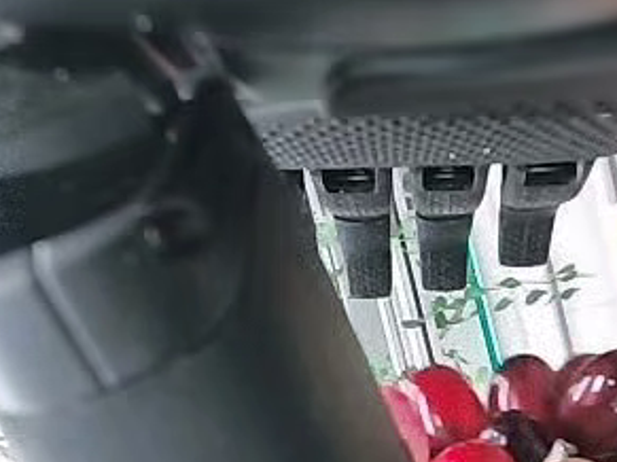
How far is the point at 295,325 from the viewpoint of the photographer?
64mm

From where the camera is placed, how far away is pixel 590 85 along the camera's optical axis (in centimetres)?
6.3

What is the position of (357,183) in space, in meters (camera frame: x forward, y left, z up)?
(0.146, -0.011, 0.010)

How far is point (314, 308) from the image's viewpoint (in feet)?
0.217

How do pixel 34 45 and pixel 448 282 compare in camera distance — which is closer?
pixel 34 45

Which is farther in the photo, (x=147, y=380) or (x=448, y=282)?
(x=448, y=282)

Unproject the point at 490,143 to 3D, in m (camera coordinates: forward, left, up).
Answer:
(0.094, -0.026, 0.012)

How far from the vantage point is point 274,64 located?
2.44 inches

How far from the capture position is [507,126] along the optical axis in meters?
0.085

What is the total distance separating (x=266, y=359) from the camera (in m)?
0.061

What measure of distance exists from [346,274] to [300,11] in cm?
12.8

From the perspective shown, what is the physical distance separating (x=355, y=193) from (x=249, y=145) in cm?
8.7

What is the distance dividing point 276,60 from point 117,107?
0.57 inches

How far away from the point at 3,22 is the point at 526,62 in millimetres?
43

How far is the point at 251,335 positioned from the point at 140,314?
0.010 m

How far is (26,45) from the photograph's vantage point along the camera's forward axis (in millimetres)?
57

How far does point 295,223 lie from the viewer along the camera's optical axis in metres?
0.066

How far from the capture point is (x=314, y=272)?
2.67 inches

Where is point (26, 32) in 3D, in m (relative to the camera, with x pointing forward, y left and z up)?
(0.056, 0.022, 0.015)
